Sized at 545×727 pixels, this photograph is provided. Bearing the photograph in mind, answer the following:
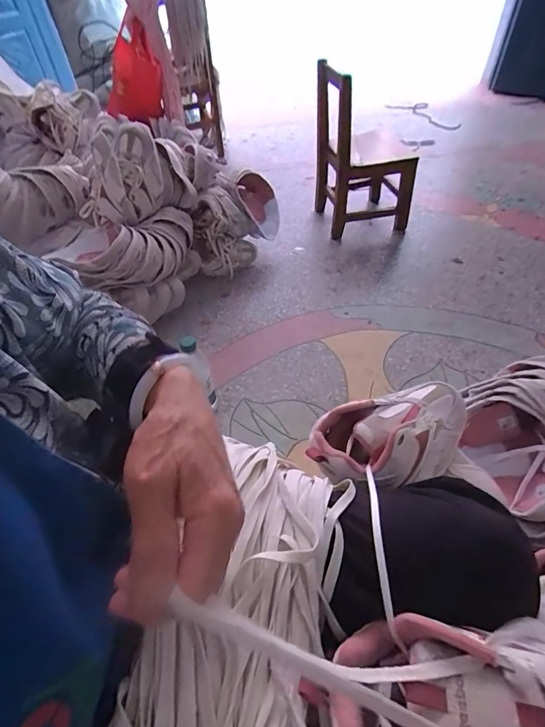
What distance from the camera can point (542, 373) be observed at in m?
0.740

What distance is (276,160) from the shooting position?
1.835 m

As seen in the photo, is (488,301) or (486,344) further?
(488,301)

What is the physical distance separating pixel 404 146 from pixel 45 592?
2.495 meters

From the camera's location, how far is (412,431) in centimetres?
45.3

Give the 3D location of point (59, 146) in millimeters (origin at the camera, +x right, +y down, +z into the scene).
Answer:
(-636, -650, 1145)

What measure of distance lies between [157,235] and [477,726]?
1.047 metres

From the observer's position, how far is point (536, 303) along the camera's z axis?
3.792 feet

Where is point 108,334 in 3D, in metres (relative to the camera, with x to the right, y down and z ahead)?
(-0.128, -0.022, 0.300)

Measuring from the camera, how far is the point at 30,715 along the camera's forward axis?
17.8cm

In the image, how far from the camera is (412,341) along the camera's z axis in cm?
103.2

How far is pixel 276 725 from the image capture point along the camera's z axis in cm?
23.0

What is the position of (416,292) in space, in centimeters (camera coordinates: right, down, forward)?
(43.8, -21.7, 116.7)

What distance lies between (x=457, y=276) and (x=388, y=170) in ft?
1.398

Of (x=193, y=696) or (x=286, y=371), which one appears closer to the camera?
(x=193, y=696)

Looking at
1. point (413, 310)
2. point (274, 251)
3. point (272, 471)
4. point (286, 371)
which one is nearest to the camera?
point (272, 471)

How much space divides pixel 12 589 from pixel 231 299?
41.92 inches

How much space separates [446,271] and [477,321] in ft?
0.784

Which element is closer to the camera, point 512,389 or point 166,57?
point 512,389

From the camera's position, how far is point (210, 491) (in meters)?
0.198

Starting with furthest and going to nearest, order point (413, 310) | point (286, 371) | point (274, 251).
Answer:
point (274, 251)
point (413, 310)
point (286, 371)

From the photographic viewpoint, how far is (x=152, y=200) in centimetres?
99.5

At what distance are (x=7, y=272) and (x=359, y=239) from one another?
1.307 metres
